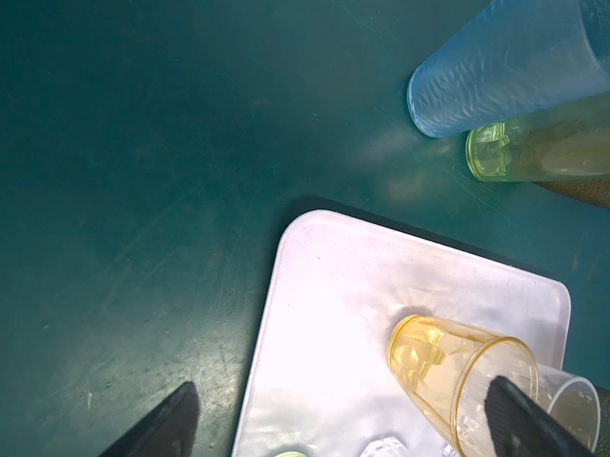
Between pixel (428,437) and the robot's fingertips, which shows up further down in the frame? pixel (428,437)
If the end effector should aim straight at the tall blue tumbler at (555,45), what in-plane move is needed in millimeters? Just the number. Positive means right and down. (+114, -102)
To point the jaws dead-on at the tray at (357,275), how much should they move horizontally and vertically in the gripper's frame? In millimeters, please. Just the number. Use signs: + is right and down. (+16, +55)
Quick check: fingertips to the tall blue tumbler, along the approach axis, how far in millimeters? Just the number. 110
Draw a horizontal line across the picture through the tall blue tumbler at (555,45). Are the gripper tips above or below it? below
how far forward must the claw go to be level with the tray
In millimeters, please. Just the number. 138
